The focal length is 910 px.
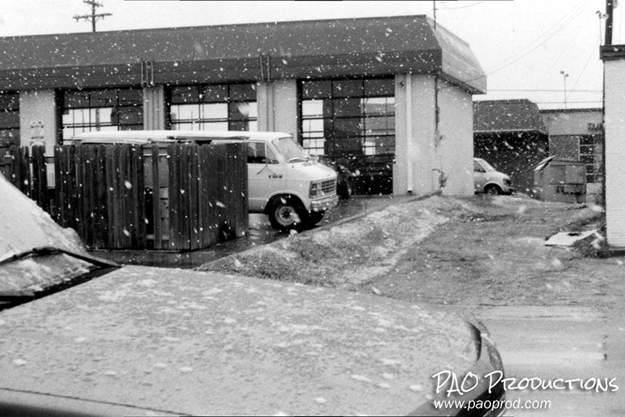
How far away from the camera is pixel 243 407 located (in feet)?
7.77

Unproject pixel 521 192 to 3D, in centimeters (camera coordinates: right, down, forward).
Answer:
(1084, -81, 4731)

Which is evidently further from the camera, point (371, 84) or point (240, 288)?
point (371, 84)

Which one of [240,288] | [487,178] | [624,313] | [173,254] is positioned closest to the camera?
[240,288]

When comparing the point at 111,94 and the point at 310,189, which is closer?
the point at 310,189

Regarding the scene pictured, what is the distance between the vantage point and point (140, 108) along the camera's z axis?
106 feet

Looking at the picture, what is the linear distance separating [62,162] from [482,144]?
3699 cm

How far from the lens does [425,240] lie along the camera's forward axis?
19484mm

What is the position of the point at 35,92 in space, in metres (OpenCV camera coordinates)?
(-9.58, -4.00, 31.53)

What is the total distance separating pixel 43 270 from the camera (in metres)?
3.56

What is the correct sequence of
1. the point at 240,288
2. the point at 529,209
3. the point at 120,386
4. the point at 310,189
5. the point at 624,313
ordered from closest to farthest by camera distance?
the point at 120,386 < the point at 240,288 < the point at 624,313 < the point at 310,189 < the point at 529,209

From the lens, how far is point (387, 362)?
9.00 ft

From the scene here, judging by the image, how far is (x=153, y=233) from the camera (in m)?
14.9

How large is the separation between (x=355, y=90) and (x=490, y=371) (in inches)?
1144

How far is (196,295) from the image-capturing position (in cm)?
338

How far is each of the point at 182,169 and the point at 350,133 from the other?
1751cm

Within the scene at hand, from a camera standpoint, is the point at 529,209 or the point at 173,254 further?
the point at 529,209

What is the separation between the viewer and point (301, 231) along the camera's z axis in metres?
18.8

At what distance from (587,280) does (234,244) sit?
598cm

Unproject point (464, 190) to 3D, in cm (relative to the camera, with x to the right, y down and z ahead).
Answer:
(596, -70, 3575)

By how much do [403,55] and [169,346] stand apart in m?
26.8

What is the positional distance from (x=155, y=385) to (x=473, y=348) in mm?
1193

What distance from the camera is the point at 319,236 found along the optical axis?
1692cm
